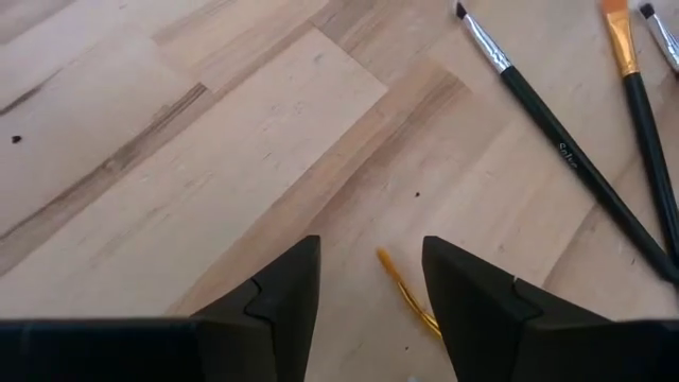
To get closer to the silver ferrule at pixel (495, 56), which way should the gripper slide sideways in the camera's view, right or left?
Right
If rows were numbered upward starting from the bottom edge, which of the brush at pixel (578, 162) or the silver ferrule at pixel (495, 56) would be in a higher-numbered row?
The silver ferrule
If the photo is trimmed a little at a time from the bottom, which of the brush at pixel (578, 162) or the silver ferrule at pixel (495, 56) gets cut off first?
The brush
